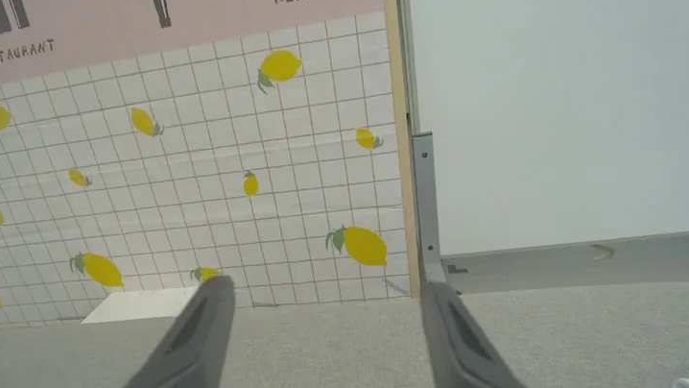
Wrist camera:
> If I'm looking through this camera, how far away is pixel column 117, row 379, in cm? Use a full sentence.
The depth of pixel column 117, row 379 is 36 centimetres.
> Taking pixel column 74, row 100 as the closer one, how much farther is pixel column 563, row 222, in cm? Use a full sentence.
Pixel column 563, row 222 sits deeper in the scene than pixel column 74, row 100, by 19 centimetres.
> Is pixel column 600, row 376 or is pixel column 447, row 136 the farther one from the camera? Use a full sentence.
Of pixel column 600, row 376 and pixel column 447, row 136, the one sitting further away is pixel column 447, row 136.
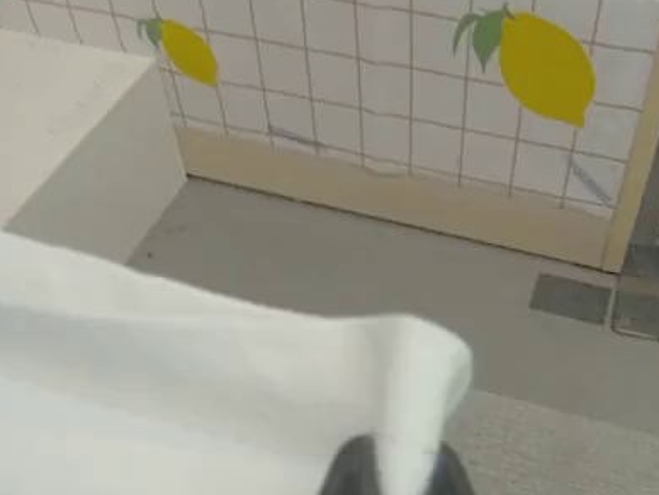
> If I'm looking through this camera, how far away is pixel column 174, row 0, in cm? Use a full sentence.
The depth of pixel column 174, row 0 is 81 centimetres.
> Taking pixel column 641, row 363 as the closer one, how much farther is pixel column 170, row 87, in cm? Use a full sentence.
Pixel column 170, row 87 sits deeper in the scene than pixel column 641, row 363, by 15 centimetres.
